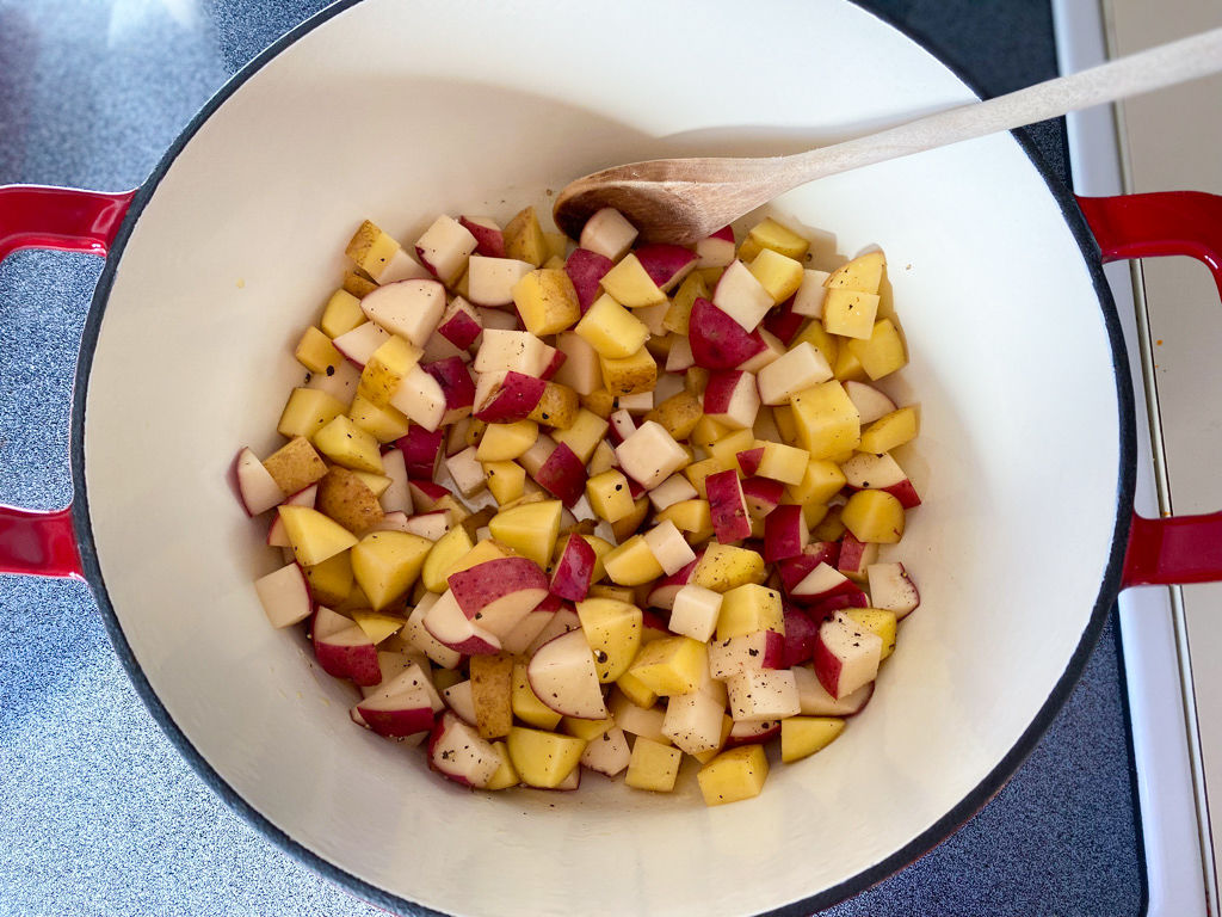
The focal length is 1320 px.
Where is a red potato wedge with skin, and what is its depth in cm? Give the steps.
Location: (499, 592)
Edges: (455, 598), (547, 586)
Apparent span = √((547 - 455)² + (598 - 586)²) = 93 px
Real span ≈ 3.0 cm
Distance = focal length · real span / apparent span = 1320 · 3.0 / 93 = 42.6 cm
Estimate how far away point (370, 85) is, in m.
0.44
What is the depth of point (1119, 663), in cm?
52.0
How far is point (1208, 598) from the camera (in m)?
0.50
